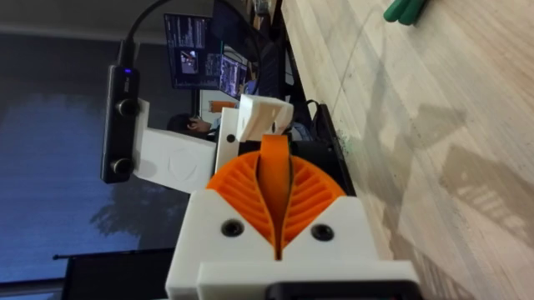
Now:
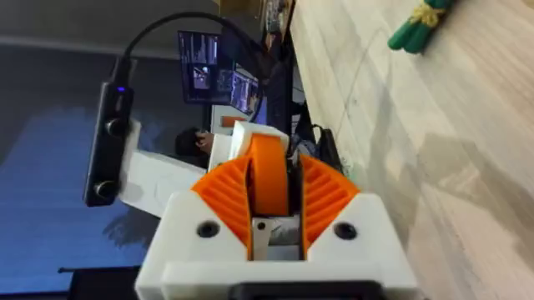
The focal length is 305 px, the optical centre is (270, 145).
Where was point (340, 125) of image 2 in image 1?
[335, 99]
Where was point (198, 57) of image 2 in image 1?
[185, 41]
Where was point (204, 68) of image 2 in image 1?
[192, 52]
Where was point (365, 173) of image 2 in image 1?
[360, 144]
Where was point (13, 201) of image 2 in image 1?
[0, 191]
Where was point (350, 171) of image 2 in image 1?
[346, 142]
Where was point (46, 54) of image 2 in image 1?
[24, 40]
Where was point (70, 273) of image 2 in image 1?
[65, 260]
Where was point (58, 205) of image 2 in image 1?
[48, 194]
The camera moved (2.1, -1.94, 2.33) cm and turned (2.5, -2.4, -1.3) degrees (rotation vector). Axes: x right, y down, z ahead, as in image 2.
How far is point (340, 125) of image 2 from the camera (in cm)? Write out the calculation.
Match in image 1: (335, 99)
Lens distortion: small
Without the rotation = (335, 99) rotated by (-2.5, 2.4, 1.3) degrees = (349, 114)
Disparity in y = 114 − 125 = -11 px
Pixels from centre = 114 − 145 = -31 px
Depth = (focal length × move down − pixels from centre × move ahead) ÷ disparity = (305 × (-1.94) − (-31) × 2.33) ÷ (-11) = (-591.7 − (-72.23)) ÷ (-11) = -519.47 ÷ (-11) = 47.2 cm
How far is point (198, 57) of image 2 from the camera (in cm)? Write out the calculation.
Match in image 1: (185, 41)
Lens distortion: small
Without the rotation = (185, 41) rotated by (-2.5, 2.4, 1.3) degrees = (202, 55)
Disparity in x = 202 − 198 = 4 px, too small to triangulate
Depth by eye ≈ 177.0 cm
